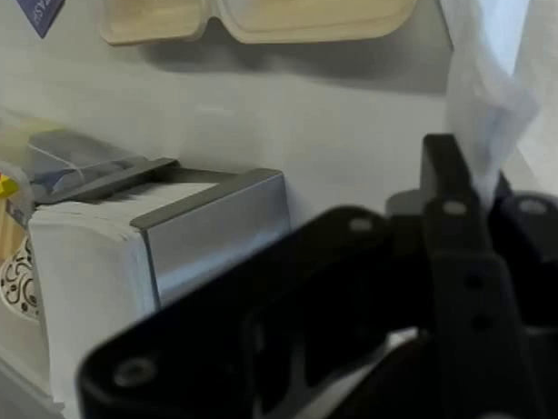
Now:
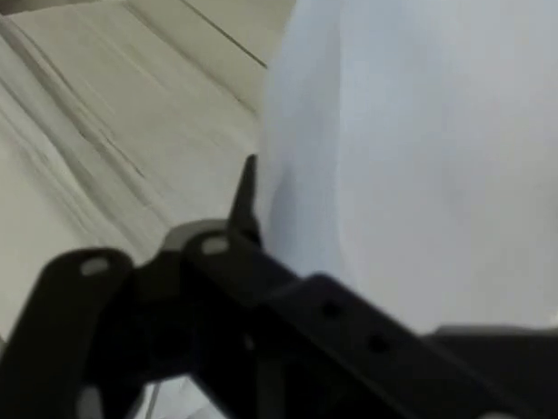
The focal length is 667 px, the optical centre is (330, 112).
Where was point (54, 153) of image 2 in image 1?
out of view
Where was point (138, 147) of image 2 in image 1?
out of view
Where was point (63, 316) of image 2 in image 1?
on the gripper
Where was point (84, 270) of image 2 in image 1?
on the gripper
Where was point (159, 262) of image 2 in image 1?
on the gripper
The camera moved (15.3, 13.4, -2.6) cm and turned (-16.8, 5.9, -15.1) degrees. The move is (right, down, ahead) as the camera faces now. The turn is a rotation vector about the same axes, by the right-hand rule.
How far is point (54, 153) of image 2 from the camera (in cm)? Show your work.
Match in image 1: out of view, so can't triangulate
Depth by eye ≈ 29.0 cm
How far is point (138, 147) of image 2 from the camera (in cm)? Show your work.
Match in image 1: out of view, so can't triangulate
Depth by eye ≈ 33.4 cm
